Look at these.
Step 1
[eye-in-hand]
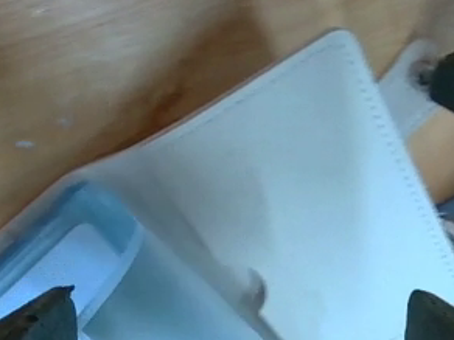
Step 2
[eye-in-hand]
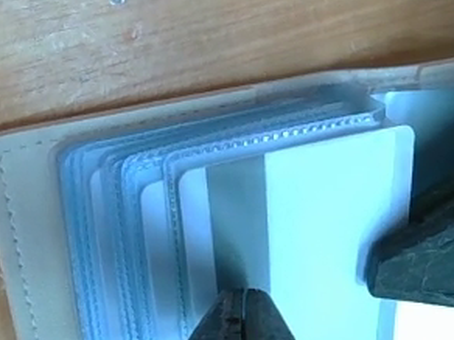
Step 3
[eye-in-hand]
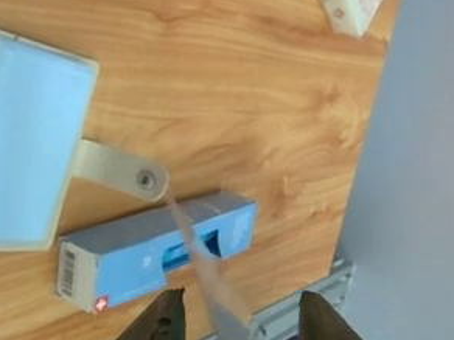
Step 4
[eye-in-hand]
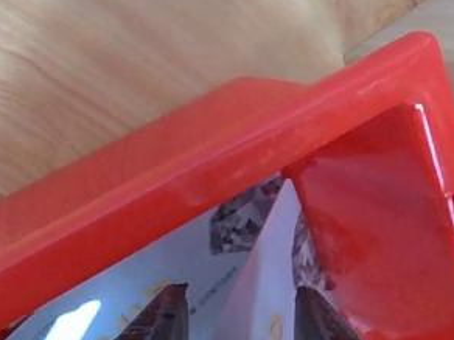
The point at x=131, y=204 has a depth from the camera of 10.7 centimetres.
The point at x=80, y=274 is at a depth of 10.6 centimetres.
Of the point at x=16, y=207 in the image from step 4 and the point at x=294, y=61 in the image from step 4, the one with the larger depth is the point at x=294, y=61 in the image from step 4.
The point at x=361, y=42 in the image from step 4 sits 20.8 centimetres from the camera.
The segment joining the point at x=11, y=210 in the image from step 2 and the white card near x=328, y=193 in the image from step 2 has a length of 6.7 centimetres.
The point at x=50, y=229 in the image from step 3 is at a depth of 36.1 centimetres.
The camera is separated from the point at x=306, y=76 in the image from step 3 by 56.3 centimetres.
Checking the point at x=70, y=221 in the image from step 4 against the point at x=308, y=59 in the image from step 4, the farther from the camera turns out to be the point at x=308, y=59 in the image from step 4.
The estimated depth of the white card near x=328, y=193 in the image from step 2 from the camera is 14.9 centimetres.
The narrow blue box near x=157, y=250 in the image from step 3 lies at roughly 40.3 centimetres from the camera.
